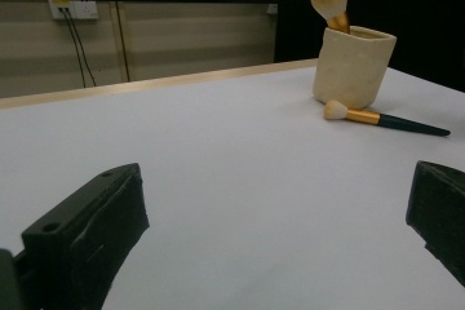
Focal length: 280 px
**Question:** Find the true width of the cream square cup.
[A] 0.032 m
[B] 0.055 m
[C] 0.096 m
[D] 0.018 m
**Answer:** C

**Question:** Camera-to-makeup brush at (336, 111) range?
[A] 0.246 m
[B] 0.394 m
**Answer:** B

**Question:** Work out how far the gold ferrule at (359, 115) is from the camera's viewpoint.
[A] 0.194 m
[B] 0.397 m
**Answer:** B

